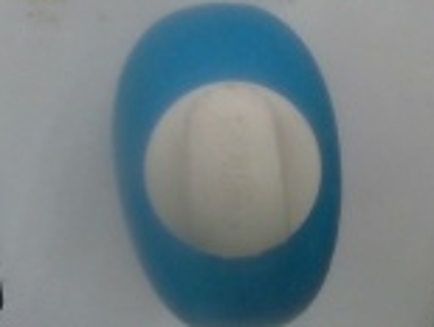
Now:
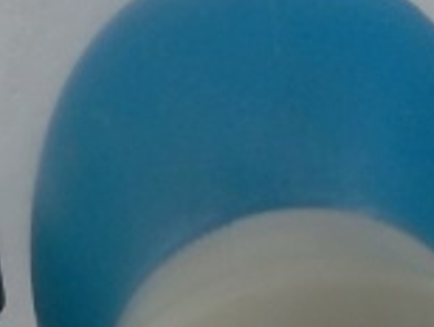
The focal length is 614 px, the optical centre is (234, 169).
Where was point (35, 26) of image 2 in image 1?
[74, 86]
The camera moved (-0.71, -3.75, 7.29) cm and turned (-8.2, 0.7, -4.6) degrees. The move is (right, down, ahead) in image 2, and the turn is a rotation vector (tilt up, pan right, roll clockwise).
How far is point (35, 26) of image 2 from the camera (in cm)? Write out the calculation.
In image 1: (74, 86)
Lens distortion: small
With the camera's turn undone = (74, 86) rotated by (8.2, -0.7, 4.6) degrees = (72, -20)
Disparity in y = -20 − 26 = -46 px
Pixels from centre = -20 − 169 = -189 px
Depth = (focal length × move down − pixels from centre × move ahead) / disparity = (614 × (-3.75) − (-189) × 7.29) / (-46) = (-2302.5 − (-1377.81)) / (-46) = -924.69 / (-46) = 20.1 cm
